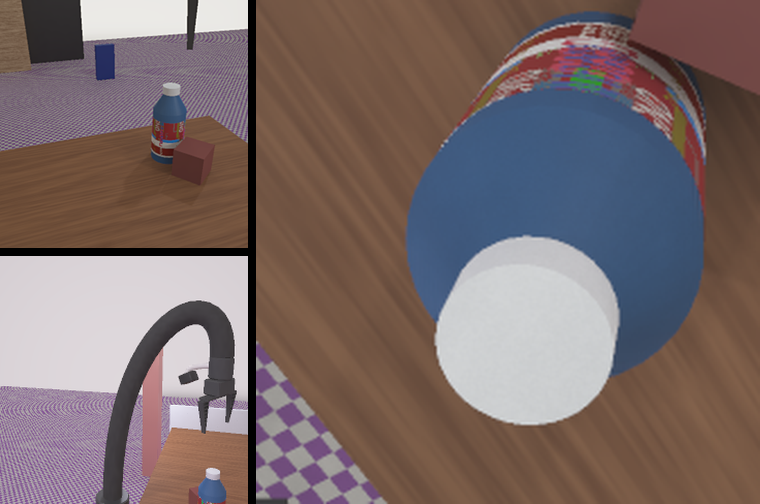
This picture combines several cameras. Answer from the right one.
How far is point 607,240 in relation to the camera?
218 mm

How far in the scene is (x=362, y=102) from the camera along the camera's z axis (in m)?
0.345

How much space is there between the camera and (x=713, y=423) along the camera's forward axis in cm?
36.5

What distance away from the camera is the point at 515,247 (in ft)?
0.677
